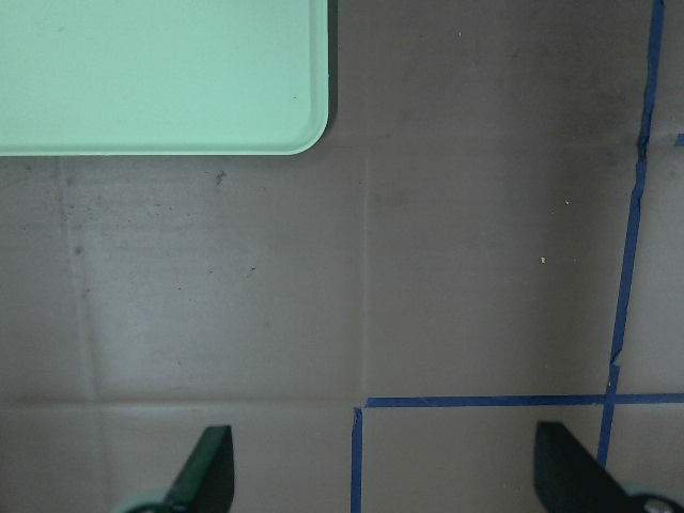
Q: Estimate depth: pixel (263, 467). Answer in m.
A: roughly 0.462 m
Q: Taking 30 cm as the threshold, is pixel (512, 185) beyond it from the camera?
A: yes
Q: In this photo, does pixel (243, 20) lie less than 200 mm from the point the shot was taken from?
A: no
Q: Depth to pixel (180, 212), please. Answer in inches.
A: roughly 16.1 in
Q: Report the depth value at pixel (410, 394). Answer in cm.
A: roughly 45.0 cm
